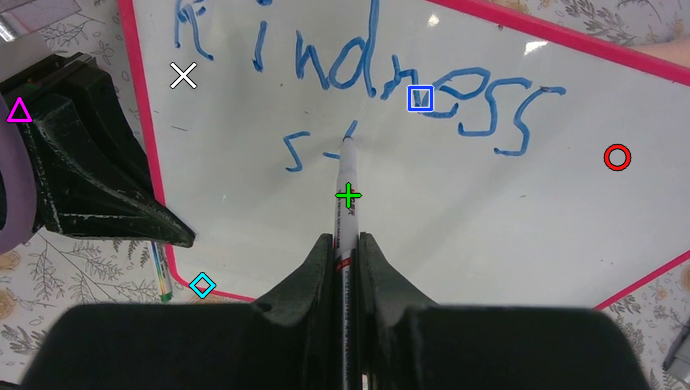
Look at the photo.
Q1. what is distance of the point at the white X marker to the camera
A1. 17.0 cm

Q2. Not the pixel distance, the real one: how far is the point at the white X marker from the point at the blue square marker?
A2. 11.5 cm

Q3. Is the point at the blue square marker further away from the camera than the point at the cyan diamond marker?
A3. Nope

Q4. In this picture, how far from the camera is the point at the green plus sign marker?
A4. 13.9 cm

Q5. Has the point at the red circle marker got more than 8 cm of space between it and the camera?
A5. Yep

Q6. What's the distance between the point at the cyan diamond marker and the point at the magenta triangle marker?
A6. 18.8 cm

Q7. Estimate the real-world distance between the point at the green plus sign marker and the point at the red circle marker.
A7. 14.4 cm

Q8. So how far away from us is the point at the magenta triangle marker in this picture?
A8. 16.6 cm

